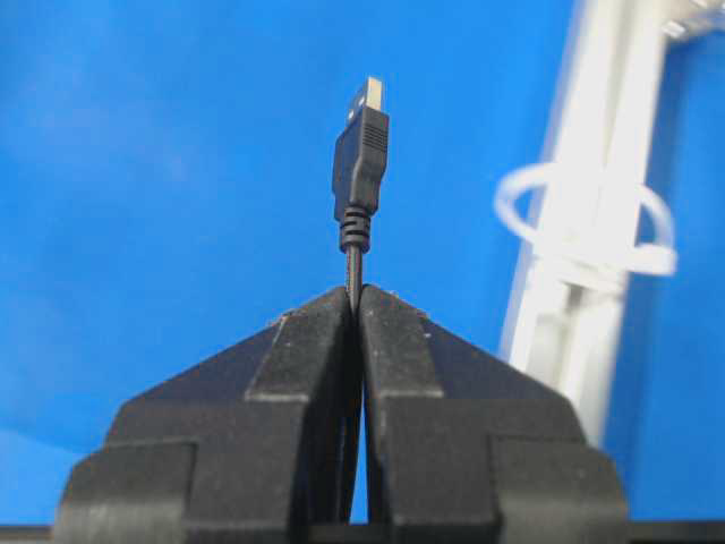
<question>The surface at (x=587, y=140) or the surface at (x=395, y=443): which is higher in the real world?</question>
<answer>the surface at (x=395, y=443)</answer>
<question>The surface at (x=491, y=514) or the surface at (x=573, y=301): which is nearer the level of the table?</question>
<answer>the surface at (x=573, y=301)</answer>
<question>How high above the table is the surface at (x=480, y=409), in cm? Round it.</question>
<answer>17cm</answer>
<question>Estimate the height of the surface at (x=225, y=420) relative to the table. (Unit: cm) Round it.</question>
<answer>18cm</answer>
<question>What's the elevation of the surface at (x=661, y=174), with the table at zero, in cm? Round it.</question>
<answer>0cm</answer>
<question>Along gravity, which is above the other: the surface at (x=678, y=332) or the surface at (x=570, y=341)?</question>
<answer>the surface at (x=570, y=341)</answer>
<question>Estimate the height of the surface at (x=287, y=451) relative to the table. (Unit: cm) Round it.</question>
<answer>18cm</answer>
